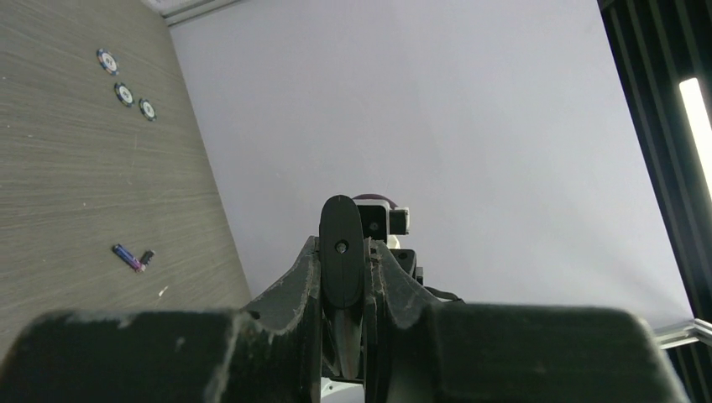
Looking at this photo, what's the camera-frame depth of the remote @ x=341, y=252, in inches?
I'd estimate 4.6 in.
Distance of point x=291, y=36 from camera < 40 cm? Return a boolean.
false
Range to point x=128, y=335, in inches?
Point x=128, y=335 sits about 1.3 in away.
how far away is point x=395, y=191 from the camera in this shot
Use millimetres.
Roughly 827 mm from the viewpoint.
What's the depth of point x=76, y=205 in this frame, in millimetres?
About 429 mm.
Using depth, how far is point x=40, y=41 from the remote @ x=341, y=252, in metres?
About 0.555 m, straight-line.
